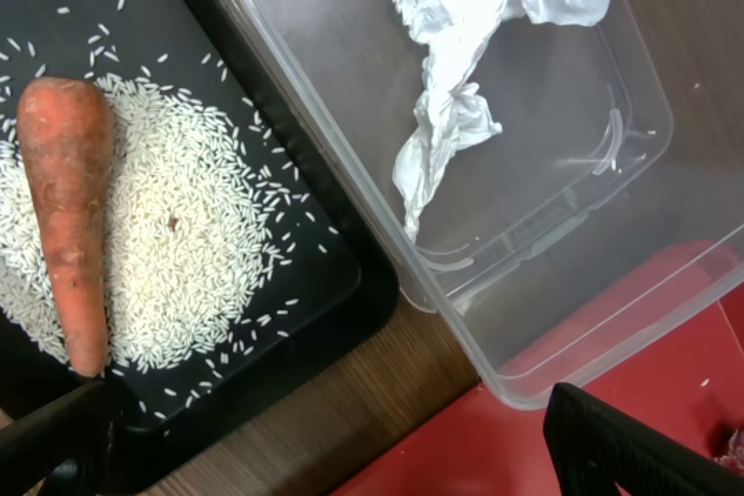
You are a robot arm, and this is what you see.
To retreat from the red serving tray at (x=692, y=386), should a gripper at the image's centre head left or right in the picture? -> Left
Of the two upright gridlines in a rule-of-thirds overlay, which one, right or left, is closer to the carrot at (x=64, y=112)? -> Left
In the camera image, the carrot at (x=64, y=112) is present on which side of the white tissue at (x=452, y=25): right or left? -> Left
